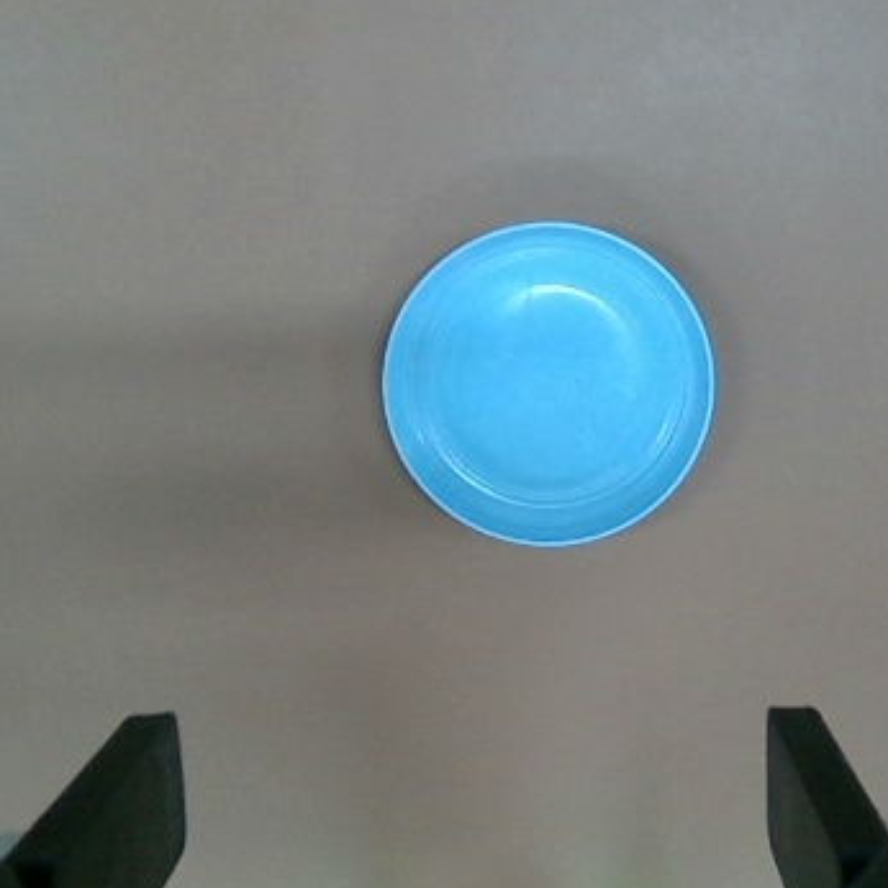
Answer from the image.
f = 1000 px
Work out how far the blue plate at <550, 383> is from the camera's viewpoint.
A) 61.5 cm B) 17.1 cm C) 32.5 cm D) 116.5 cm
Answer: A
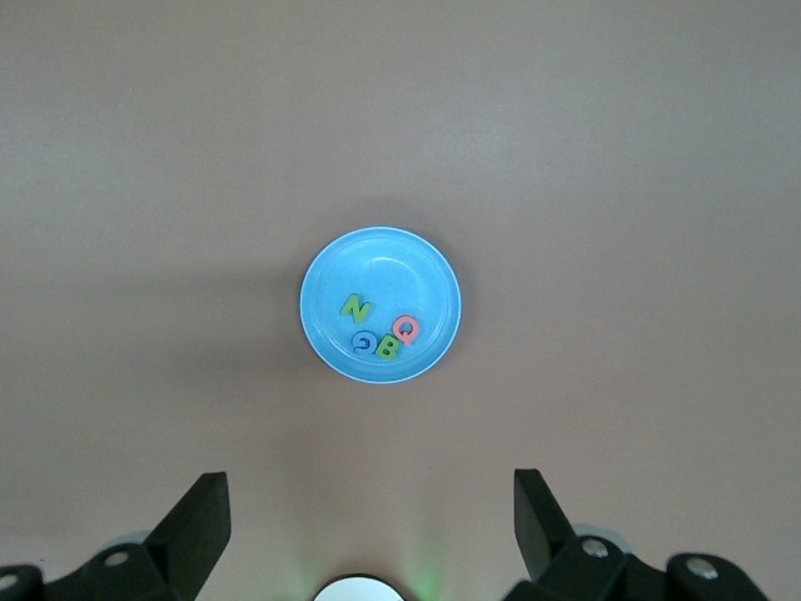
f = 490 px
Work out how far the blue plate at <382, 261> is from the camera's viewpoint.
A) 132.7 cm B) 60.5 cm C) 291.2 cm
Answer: B
